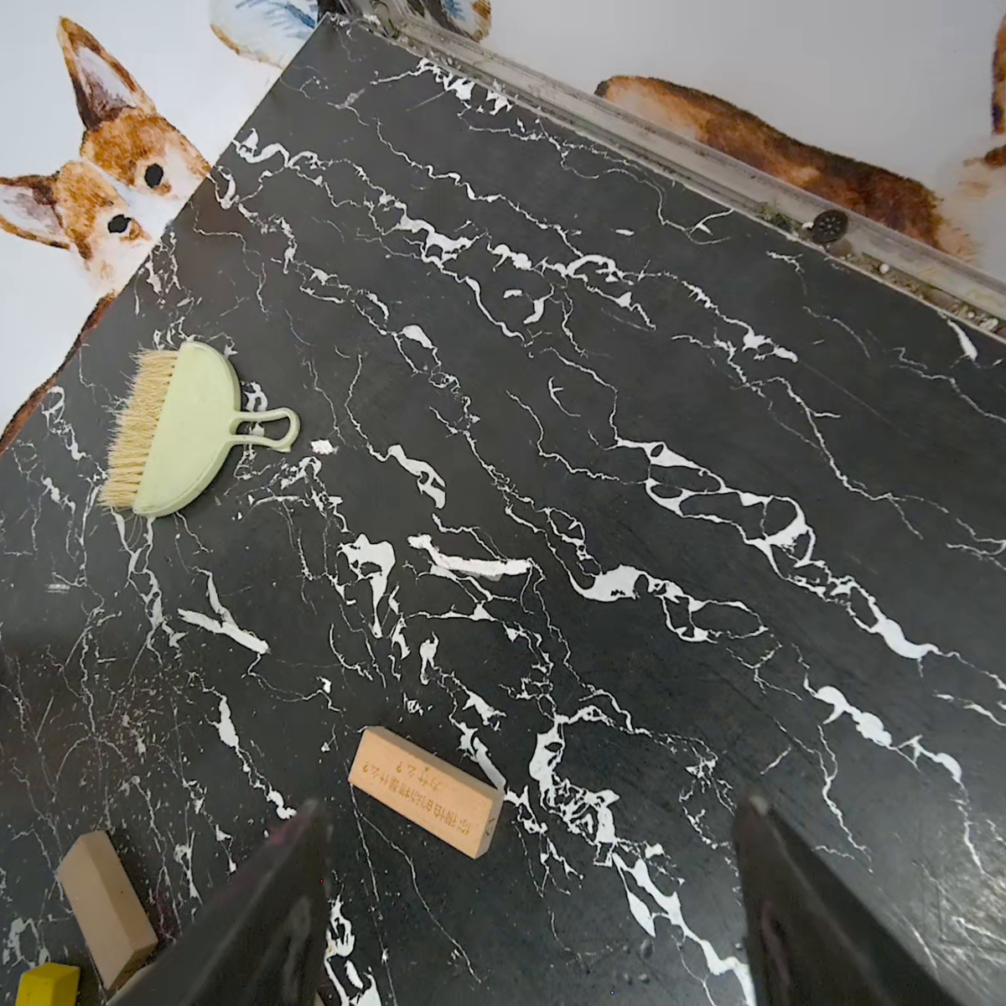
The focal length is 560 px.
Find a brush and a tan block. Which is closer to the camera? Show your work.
Brush: pixel (184, 413), depth ≈ 39.0 cm
Tan block: pixel (412, 780), depth ≈ 26.5 cm
Compare the depths: 26.5 < 39.0
Answer: tan block
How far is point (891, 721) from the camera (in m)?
0.218
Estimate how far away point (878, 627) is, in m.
0.226
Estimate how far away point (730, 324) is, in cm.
27.6
